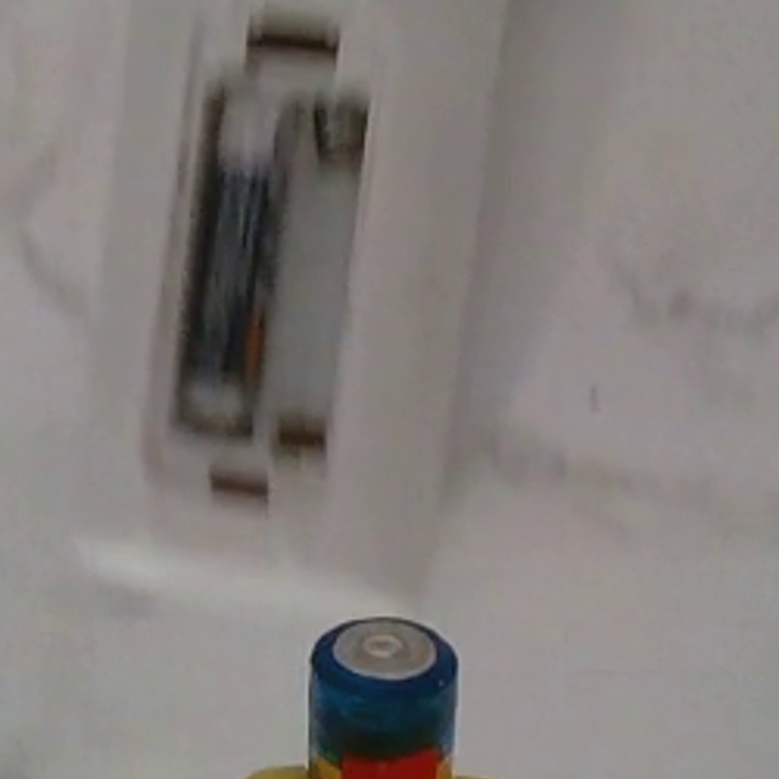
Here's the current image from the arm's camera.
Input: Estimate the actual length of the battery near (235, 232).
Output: 4.4 cm
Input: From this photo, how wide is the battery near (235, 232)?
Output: 1.1 cm
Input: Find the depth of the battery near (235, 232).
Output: 15.5 cm
